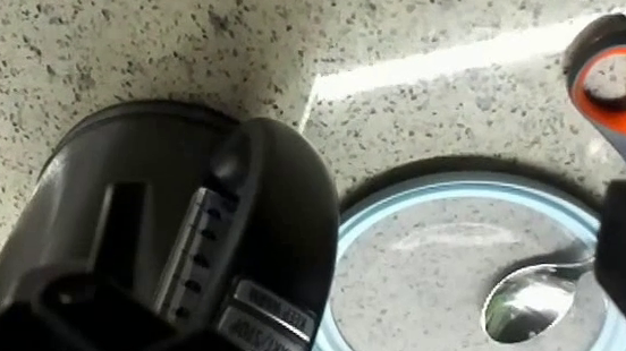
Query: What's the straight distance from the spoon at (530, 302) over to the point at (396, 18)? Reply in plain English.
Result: Estimated: 180 mm.
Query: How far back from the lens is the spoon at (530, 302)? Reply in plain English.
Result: Around 472 mm.
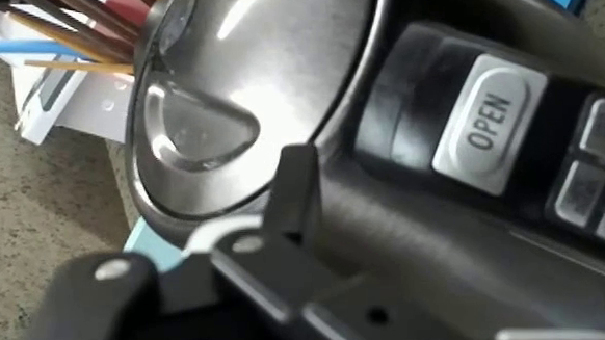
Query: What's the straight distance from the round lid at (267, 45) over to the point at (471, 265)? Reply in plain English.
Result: Estimated: 81 mm.
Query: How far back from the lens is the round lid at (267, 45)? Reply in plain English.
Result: Around 207 mm.
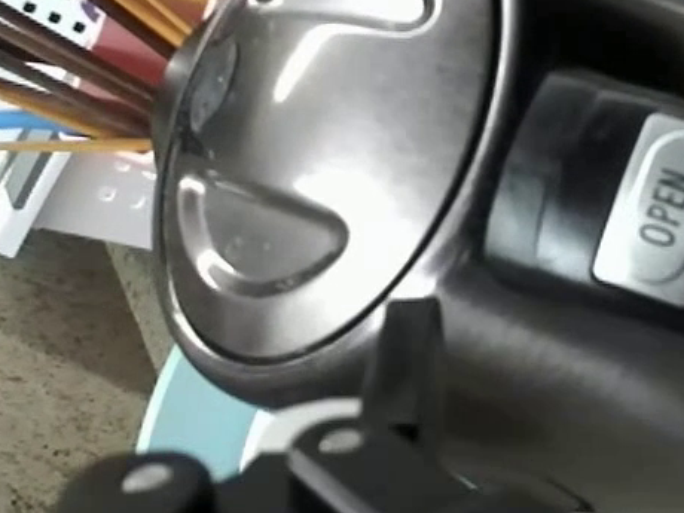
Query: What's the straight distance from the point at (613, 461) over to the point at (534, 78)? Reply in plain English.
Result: Estimated: 81 mm.
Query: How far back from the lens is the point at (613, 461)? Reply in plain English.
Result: Around 214 mm.
